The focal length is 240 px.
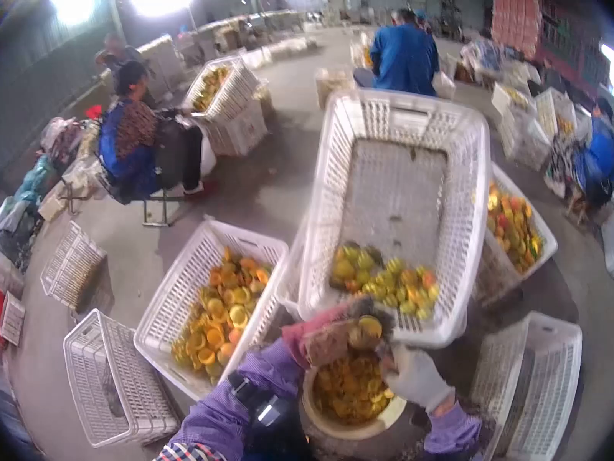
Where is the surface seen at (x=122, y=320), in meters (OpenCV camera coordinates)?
(-0.928, 0.449, 0.849)

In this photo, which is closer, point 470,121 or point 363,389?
point 470,121

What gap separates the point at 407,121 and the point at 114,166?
3.950ft

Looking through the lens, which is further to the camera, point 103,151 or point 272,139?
point 272,139

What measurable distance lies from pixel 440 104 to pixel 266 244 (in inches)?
24.09

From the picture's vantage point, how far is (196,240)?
0.753 metres

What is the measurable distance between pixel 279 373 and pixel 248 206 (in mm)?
1014

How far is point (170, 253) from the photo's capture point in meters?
1.040

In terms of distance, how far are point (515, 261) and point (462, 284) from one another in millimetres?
453

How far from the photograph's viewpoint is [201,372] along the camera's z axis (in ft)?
2.063

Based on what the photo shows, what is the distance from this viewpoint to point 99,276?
41.59 inches

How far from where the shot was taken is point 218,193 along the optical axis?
131.6 centimetres

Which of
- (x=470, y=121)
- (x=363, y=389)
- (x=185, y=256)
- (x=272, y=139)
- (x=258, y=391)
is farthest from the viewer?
(x=272, y=139)

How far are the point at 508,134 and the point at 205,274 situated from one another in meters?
2.156

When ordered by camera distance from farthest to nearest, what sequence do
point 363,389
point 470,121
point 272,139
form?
point 272,139 → point 363,389 → point 470,121

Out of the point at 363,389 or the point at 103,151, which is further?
the point at 103,151

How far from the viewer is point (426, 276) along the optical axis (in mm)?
624

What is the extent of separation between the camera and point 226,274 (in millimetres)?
822

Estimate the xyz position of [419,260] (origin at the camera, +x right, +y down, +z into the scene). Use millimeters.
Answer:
(355, 94, 677)

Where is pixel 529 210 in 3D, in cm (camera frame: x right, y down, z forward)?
(89.0, -8.7, 62.2)

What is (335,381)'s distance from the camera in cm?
57.0

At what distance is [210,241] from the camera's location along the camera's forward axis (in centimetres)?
81.9

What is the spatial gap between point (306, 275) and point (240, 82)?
1.422 m
